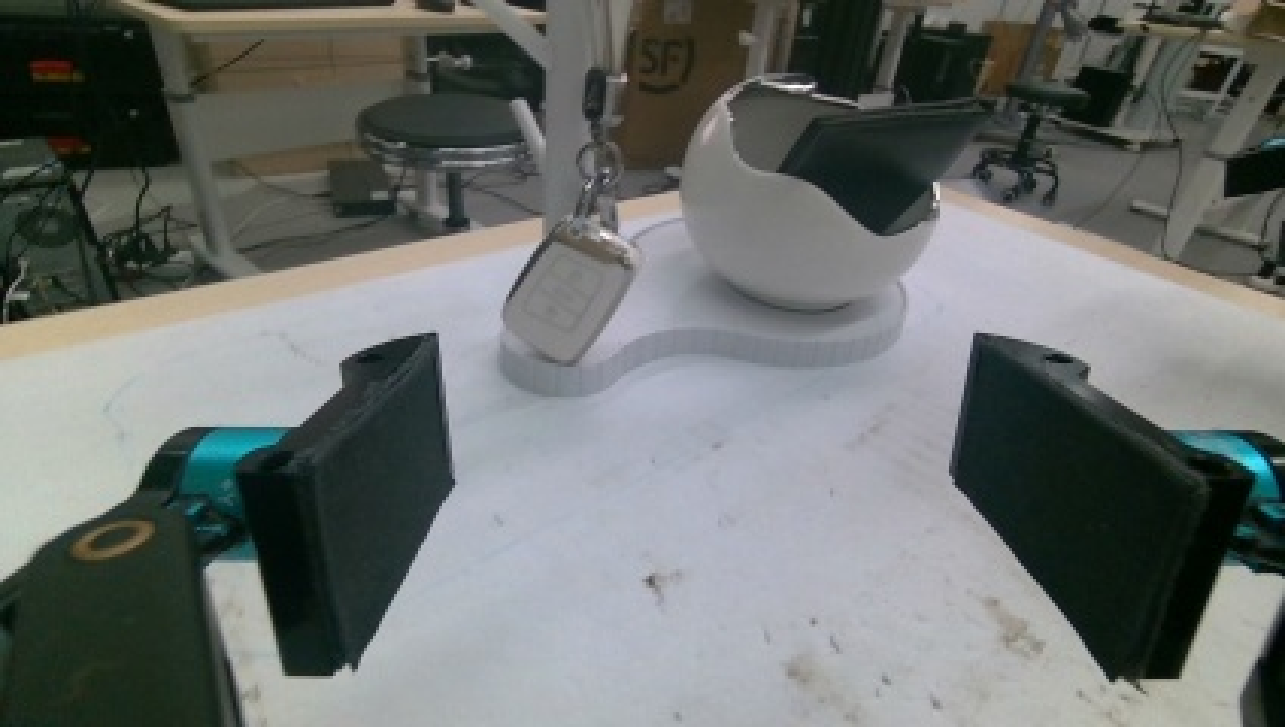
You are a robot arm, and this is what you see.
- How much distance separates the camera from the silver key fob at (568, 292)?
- The z-distance from the camera to the silver key fob at (568, 292) is 26.7 centimeters.
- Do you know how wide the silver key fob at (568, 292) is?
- Width-wise, the silver key fob at (568, 292) comes in at 4.0 centimeters.
